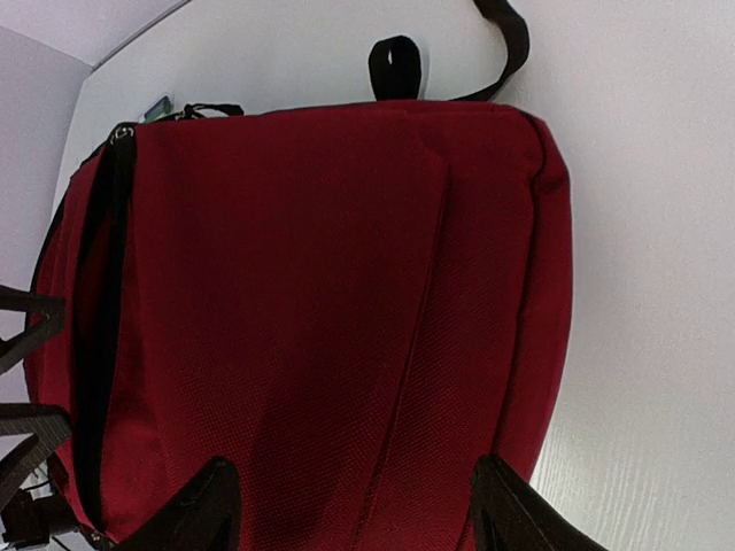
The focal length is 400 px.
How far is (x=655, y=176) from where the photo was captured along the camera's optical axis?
18.7 cm

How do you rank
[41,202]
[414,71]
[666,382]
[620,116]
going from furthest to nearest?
1. [41,202]
2. [414,71]
3. [620,116]
4. [666,382]

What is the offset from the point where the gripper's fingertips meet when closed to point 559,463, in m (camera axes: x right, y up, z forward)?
(0.117, -0.060, 0.103)

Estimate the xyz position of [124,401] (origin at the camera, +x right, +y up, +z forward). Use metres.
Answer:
(-0.110, -0.059, 0.158)

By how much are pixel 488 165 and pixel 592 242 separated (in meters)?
0.092

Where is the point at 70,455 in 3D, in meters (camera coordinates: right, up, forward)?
(-0.145, -0.090, 0.148)

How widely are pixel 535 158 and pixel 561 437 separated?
0.516ft

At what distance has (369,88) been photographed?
0.281 meters

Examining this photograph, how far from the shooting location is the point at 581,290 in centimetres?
20.4

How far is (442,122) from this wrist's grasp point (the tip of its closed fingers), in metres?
0.148

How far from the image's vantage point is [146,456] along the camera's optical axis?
0.514ft

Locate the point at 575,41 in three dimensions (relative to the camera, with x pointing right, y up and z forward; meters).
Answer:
(0.150, 0.163, 0.213)

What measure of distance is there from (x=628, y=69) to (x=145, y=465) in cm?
36.5

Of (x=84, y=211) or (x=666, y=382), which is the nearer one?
(x=84, y=211)

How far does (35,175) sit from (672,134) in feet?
2.855

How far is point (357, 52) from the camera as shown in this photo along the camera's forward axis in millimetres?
291

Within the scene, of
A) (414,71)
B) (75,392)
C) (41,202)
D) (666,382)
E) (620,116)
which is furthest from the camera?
(41,202)

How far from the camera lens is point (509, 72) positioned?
23.2cm

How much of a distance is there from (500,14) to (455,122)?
0.155 meters

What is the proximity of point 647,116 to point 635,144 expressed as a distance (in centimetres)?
2.3

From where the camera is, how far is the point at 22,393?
0.502 m

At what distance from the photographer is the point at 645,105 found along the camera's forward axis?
0.190 metres

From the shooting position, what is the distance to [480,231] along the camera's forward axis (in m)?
0.160

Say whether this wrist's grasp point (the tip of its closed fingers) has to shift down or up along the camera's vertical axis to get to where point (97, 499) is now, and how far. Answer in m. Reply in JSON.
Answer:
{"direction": "down", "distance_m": 0.067}

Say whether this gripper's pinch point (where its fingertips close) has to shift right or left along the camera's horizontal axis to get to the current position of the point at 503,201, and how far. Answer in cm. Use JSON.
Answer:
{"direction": "right", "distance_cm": 6.0}

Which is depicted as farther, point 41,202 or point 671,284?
point 41,202

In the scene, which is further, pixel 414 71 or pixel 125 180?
pixel 414 71
